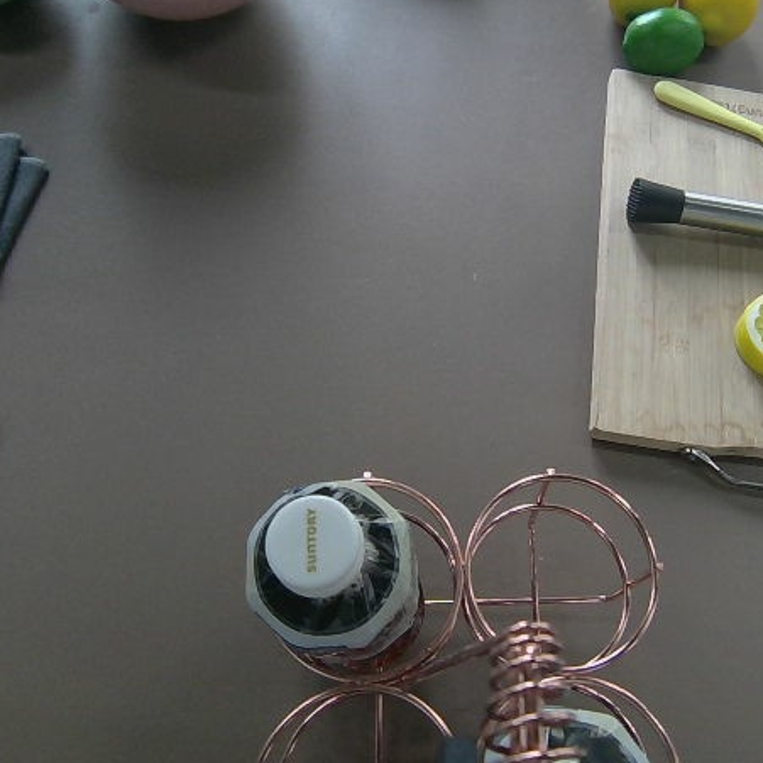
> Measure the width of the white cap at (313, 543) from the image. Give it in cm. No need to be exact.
4 cm
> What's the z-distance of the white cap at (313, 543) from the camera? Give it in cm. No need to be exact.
29 cm
